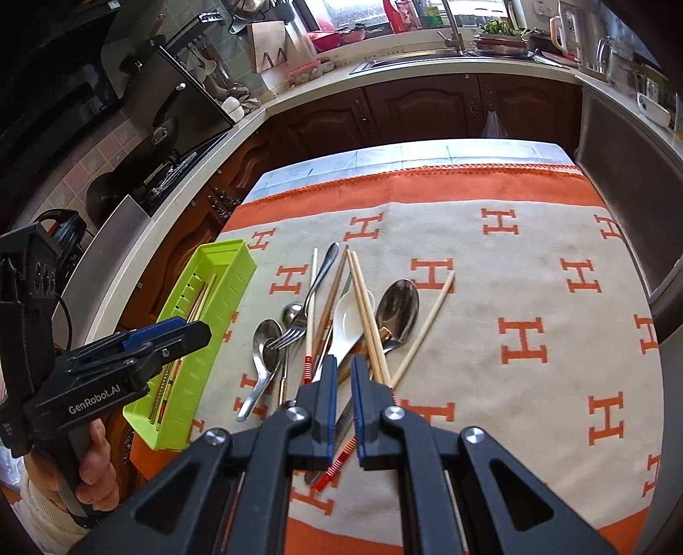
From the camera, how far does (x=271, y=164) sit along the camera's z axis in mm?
806

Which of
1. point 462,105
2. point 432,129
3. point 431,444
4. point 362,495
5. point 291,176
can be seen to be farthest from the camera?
point 432,129

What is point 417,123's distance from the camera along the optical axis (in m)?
0.688

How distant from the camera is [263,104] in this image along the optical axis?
828mm

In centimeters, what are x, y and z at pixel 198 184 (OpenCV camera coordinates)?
(-34.9, -26.6, 52.3)

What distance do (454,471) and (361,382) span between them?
1.92 inches

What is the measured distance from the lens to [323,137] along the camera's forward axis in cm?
80.4

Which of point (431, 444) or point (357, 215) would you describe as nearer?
point (431, 444)

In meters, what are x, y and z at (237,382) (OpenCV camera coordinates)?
(-0.119, 0.099, 0.266)

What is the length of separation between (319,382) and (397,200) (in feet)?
0.991

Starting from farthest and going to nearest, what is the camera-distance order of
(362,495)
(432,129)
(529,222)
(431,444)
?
(432,129) > (529,222) > (362,495) > (431,444)

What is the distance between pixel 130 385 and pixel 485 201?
0.384 metres

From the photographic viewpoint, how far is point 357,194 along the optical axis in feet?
1.238

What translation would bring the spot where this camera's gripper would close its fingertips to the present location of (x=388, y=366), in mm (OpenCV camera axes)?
(39, 27, 94)

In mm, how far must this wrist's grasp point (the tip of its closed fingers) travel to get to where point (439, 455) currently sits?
73

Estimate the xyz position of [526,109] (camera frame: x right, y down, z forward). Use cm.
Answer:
(57.6, -58.1, 50.6)

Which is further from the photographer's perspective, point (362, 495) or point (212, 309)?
point (212, 309)

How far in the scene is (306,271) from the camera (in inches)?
12.68

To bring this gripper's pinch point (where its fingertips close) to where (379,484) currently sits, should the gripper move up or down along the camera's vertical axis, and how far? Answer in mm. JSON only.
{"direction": "down", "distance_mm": 115}

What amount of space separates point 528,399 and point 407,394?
10.6 centimetres

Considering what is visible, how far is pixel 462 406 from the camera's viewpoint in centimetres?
18.1

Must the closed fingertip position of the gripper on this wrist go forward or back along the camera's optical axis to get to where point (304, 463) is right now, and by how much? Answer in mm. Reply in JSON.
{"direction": "back", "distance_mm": 63}

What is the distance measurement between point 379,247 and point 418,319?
4.12 inches

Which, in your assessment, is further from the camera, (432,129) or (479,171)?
(432,129)

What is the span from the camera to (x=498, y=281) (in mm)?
226

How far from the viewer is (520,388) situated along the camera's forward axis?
0.552 feet

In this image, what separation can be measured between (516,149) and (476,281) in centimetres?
31.2
